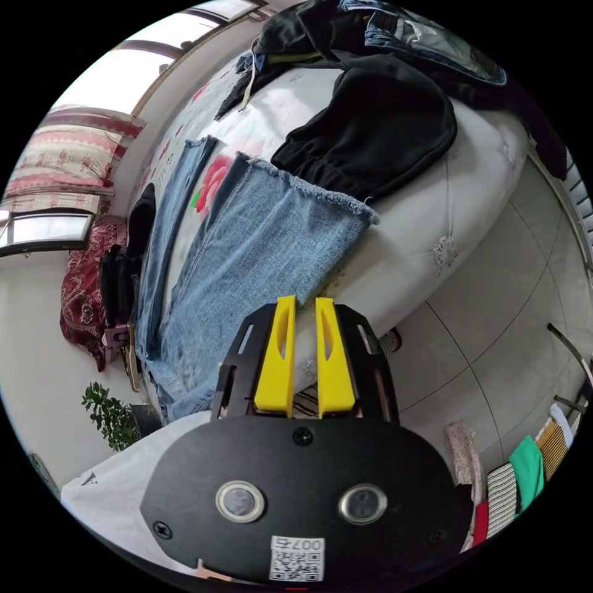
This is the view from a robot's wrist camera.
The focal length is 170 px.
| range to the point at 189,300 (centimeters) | 36.2 |
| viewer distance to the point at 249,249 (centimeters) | 25.9 |
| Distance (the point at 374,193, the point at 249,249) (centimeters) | 19.4 |
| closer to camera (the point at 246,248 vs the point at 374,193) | point at 374,193 |
